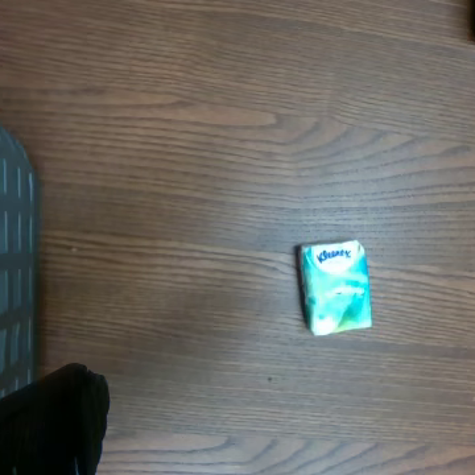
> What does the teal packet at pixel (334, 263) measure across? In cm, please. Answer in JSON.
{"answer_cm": 5.4}
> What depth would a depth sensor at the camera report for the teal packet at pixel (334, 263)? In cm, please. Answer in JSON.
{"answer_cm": 35.7}
